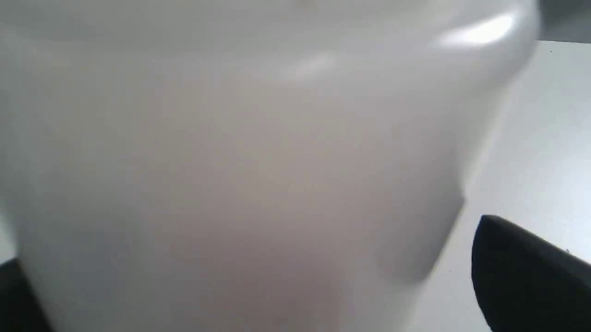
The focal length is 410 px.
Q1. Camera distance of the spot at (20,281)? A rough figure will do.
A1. 8 centimetres

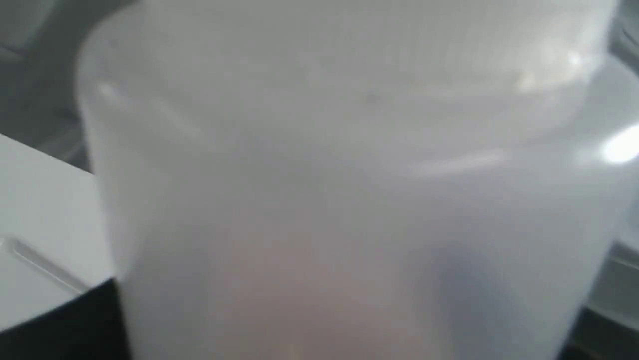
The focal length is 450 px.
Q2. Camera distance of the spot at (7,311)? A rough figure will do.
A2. 39 centimetres

